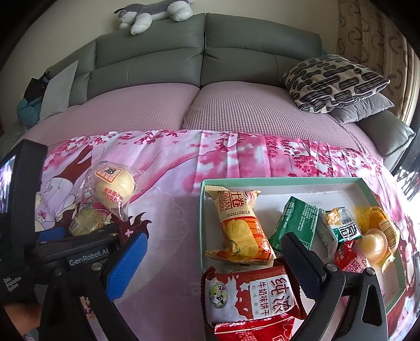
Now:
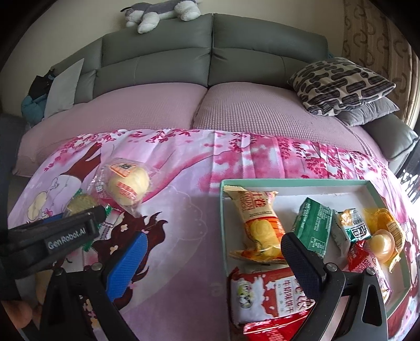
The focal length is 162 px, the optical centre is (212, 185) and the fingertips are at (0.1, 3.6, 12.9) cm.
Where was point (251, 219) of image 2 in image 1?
[228, 219]
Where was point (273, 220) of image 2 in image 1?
[251, 220]
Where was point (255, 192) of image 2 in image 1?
[234, 192]
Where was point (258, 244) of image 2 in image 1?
[234, 244]
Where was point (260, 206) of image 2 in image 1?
[238, 205]
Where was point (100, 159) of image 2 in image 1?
[90, 162]
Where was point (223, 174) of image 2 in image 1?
[207, 174]
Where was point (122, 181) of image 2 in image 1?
[108, 186]
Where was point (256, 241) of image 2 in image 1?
[231, 241]
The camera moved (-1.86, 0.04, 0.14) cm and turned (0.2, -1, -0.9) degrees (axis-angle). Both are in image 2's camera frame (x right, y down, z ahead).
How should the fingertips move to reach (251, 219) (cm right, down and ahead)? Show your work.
In image 1: (228, 219)
Lens distortion: small
Corrected for the turn = (228, 219) rotated by (-0.2, 1, 0.9) degrees = (230, 220)
Disparity in x = 230 - 251 = -21 px
Pixels from centre = 230 - 212 = 18 px
Depth = (focal length * move right - pixels from centre * move ahead) / disparity = (162 * (-1.86) - 18 * 0.14) / (-21) = (-301.32 - 2.52) / (-21) = -303.84 / (-21) = 14.5 cm
Right of the camera ~ 3.6 cm
Down from the camera ~ 3.2 cm
Offset = (right, down, depth) - fingertips = (3.6, 3.2, 14.5) - (0.1, 3.6, 12.9) = (3.5, -0.4, 1.6) cm
Would the fingertips close on that exact spot? no
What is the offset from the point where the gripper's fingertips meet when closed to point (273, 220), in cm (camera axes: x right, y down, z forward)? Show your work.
In image 1: (251, 220)
Lens distortion: too large to triangulate
Depth by eye ~ 13.4 cm
Right of the camera ~ 5.4 cm
Down from the camera ~ 3.2 cm
Offset = (right, down, depth) - fingertips = (5.4, 3.2, 13.4) - (0.1, 3.6, 12.9) = (5.3, -0.4, 0.5) cm
Would the fingertips close on that exact spot? no
